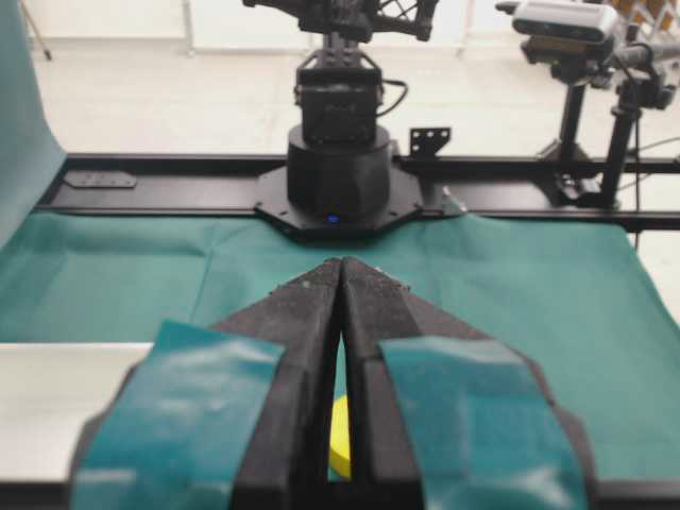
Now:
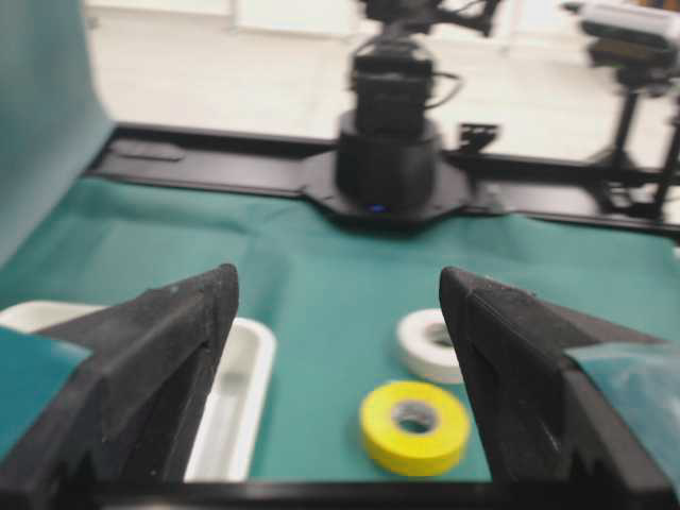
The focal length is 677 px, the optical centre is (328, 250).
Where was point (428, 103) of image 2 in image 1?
[378, 111]
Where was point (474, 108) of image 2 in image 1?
[433, 113]
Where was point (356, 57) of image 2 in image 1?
[301, 71]
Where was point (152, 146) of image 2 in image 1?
[105, 175]
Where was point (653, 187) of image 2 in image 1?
[601, 177]
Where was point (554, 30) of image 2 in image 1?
[506, 29]
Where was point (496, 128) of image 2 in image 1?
[447, 130]
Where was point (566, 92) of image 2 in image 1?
[523, 90]
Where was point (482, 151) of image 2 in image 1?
[437, 154]
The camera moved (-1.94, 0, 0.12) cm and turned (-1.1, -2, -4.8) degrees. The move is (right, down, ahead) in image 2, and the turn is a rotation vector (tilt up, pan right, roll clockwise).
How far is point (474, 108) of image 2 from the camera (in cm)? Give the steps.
Same point in image 1: (433, 113)
Lens distortion: small
With the camera's turn undone = (433, 113) rotated by (1.1, 2, 4.8) degrees = (470, 109)
Shift in x = 470 − 474 = -4 px, too small to triangulate
Depth ≈ 337.0 cm
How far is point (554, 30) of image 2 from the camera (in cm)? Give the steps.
Same point in image 1: (506, 29)
Lens distortion: small
With the camera's turn undone = (506, 29) rotated by (1.1, 2, 4.8) degrees = (552, 29)
Shift in x = 552 − 554 = -2 px, too small to triangulate
Depth ≈ 428.6 cm
